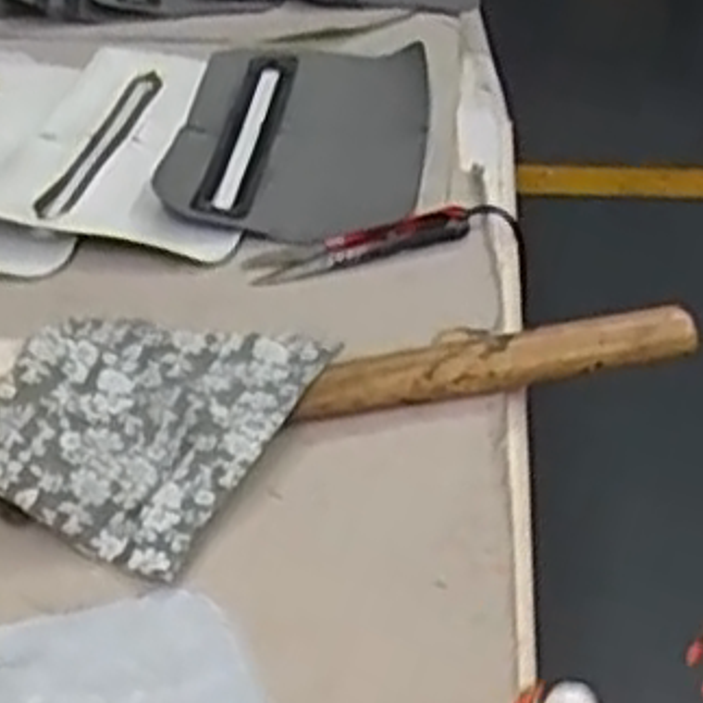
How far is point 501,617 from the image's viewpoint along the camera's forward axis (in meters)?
0.442

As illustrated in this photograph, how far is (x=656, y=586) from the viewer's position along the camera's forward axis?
1646mm

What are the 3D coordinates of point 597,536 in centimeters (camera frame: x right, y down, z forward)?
(29.1, 21.8, 163.4)

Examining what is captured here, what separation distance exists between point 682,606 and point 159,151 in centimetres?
108.3

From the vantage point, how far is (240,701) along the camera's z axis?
41.7cm

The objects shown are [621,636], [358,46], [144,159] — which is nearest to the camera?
[144,159]

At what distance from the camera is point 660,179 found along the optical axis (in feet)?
7.019

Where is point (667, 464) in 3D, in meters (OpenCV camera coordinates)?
(0.376, 0.134, 1.642)

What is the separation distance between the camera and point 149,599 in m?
0.454

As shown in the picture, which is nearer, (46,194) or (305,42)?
(46,194)

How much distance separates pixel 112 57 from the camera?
0.789 metres

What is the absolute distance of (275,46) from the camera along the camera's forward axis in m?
0.811

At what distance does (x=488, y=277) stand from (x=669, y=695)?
1064 millimetres

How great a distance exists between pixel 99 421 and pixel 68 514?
4.1cm

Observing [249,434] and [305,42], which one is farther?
[305,42]

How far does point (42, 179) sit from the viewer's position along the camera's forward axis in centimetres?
68.5

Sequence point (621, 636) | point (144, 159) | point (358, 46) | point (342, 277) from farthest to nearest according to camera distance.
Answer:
point (621, 636)
point (358, 46)
point (144, 159)
point (342, 277)

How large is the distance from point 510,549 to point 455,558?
0.062ft

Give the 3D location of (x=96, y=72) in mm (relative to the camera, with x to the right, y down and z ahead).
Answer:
(-146, -160, 774)

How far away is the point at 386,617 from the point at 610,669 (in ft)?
3.839

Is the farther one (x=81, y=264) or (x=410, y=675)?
(x=81, y=264)

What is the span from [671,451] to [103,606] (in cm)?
127.2

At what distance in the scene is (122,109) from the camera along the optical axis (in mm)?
748
